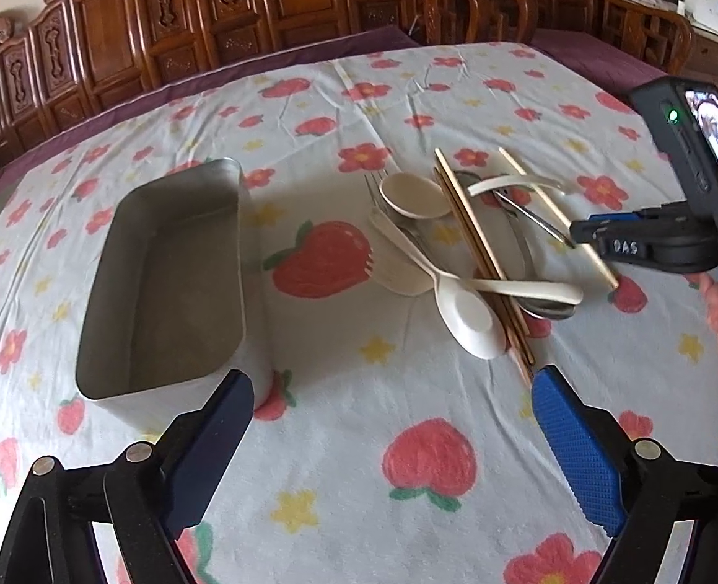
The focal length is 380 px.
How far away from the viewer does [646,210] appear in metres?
0.22

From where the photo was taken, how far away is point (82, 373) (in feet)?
0.61

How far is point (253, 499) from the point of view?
0.606 feet

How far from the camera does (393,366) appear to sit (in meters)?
0.23

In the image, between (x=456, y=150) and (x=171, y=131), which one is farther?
(x=171, y=131)

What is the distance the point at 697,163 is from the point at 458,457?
0.20m

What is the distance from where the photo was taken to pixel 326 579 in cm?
15.4

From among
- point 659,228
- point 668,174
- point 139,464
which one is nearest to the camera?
point 139,464

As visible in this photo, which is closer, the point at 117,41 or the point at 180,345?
the point at 180,345

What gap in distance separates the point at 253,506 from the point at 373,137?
14.32 inches

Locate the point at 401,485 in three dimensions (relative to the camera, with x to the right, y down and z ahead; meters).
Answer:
(0.021, 0.102, 0.183)

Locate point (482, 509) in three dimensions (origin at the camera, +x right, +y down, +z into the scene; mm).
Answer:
(61, 114, 167)

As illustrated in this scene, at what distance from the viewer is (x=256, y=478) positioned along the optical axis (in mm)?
192

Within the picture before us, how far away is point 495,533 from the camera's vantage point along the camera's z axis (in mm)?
158

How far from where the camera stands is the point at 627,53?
92.6 centimetres

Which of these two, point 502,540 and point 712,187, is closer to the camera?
point 712,187

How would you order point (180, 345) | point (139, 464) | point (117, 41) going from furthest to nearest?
point (117, 41), point (180, 345), point (139, 464)

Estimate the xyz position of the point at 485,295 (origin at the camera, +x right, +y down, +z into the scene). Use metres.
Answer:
(0.083, 0.003, 0.241)

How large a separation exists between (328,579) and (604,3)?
1760 millimetres

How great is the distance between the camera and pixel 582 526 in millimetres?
149

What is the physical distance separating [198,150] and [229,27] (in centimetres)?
89.2

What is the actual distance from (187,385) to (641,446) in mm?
186

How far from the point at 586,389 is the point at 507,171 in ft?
0.73
